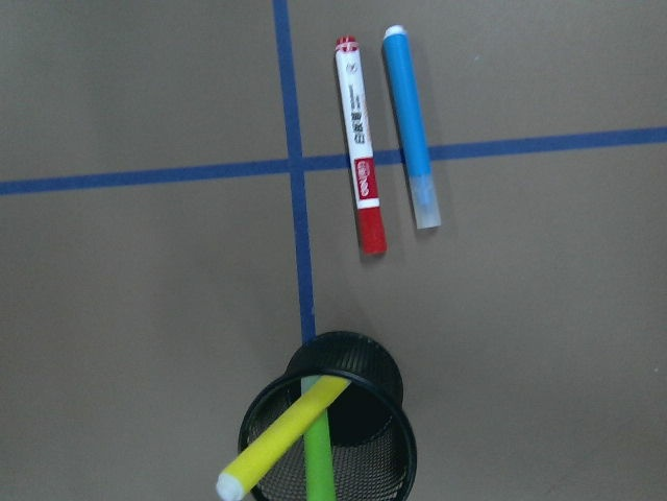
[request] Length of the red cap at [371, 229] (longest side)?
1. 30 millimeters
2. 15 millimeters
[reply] 1. 30 millimeters
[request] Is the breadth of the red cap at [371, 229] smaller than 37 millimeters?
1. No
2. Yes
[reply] 2. Yes
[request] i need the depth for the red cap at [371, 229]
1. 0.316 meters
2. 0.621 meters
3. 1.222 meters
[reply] 1. 0.316 meters
